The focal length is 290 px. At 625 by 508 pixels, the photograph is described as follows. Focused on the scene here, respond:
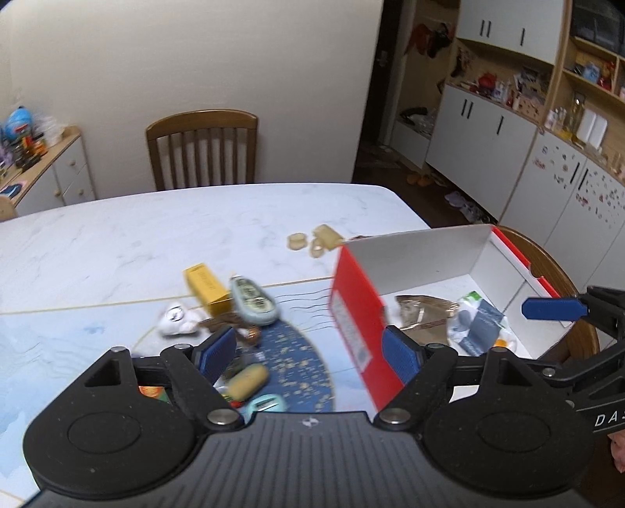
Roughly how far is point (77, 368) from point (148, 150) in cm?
96.3

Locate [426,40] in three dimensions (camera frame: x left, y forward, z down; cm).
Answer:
(-120.9, 221.7, -228.1)

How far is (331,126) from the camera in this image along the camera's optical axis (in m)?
1.274

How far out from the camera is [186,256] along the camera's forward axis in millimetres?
435

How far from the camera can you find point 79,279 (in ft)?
1.196

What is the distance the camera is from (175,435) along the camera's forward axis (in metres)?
0.050

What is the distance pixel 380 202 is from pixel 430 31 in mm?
2917

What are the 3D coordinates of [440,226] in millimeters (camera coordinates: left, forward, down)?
(-992, 2063, -259)

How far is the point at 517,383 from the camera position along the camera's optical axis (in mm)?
69

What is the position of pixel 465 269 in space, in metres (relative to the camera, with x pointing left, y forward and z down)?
(-0.270, 0.459, 0.015)

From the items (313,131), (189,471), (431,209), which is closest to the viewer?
(189,471)

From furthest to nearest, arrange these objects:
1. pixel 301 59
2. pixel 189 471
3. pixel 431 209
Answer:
pixel 431 209
pixel 301 59
pixel 189 471

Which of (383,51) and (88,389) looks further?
(383,51)

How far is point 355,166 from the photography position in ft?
8.680

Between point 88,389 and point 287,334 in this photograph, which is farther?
point 287,334

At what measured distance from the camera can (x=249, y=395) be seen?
27.8 centimetres

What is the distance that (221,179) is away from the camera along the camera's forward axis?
120.4 centimetres

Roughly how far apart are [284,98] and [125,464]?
1.306 metres

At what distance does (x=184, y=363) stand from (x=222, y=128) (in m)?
1.179

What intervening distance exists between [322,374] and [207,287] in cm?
17.6

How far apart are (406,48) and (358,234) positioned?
286.8cm

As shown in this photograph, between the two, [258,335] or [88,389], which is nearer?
[88,389]

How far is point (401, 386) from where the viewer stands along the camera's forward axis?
9.33 inches
